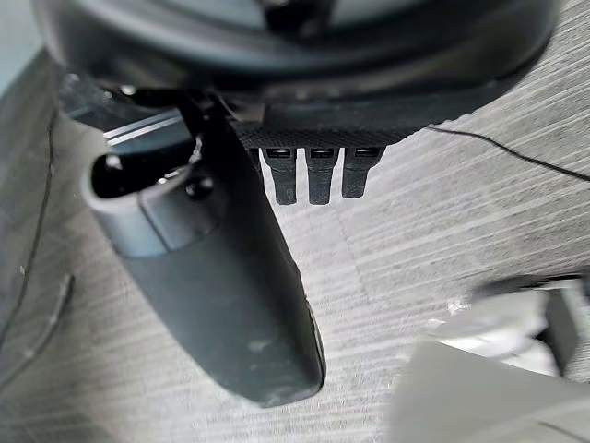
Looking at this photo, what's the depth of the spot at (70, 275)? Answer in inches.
Roughly 45.6 inches.
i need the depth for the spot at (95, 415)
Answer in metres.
Approximately 0.982 metres.
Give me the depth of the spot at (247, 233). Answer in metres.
Maybe 0.061 metres.
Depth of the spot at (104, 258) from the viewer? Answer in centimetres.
About 107.2 centimetres from the camera.
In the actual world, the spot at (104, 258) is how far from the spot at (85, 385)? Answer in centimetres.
Roughly 47.4 centimetres in a straight line.
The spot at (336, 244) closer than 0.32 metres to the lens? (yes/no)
No.
